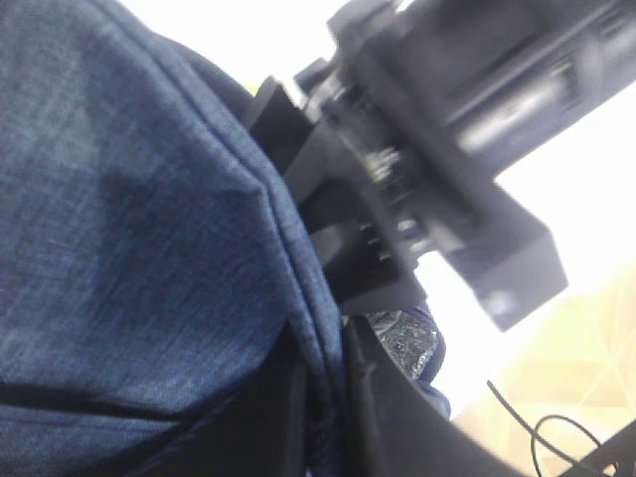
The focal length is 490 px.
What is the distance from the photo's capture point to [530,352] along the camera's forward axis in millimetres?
1450

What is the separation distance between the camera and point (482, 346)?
384 millimetres

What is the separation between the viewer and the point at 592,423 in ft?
5.199

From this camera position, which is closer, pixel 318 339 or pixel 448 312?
pixel 318 339

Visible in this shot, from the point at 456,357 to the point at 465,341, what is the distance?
1.4 cm

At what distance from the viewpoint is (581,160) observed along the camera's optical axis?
421mm

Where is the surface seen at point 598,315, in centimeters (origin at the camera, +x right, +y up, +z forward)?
(89.6, -29.8, 157.6)

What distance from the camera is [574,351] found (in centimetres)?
153.7

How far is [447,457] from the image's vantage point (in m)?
0.065

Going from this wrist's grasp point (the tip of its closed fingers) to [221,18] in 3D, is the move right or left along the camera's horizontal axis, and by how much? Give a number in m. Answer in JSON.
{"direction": "left", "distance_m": 0.061}

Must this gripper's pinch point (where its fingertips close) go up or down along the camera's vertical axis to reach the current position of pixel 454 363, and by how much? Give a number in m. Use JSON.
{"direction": "down", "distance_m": 0.075}

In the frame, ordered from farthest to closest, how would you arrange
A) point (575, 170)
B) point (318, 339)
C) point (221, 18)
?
point (575, 170) → point (221, 18) → point (318, 339)

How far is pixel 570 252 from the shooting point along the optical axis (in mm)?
421

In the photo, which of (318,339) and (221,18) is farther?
(221,18)

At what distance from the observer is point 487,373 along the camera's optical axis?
0.388m

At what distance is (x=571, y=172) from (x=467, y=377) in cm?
19.3

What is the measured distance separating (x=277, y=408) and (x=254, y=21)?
0.274 meters

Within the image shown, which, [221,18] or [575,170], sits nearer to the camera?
[221,18]

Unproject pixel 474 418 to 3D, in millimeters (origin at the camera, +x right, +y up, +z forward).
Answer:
(433, -545, 1365)

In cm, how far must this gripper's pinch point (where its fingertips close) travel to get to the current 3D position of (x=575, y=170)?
37.6

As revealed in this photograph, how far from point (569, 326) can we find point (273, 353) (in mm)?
1651

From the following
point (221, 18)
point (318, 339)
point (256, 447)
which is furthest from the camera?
point (221, 18)

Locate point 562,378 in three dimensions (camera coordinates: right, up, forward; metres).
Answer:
(0.753, -0.480, 1.518)

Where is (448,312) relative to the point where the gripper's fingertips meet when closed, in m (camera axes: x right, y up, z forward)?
(0.096, -0.036, 0.248)

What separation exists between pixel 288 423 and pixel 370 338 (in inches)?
1.31

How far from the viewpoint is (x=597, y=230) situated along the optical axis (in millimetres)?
433
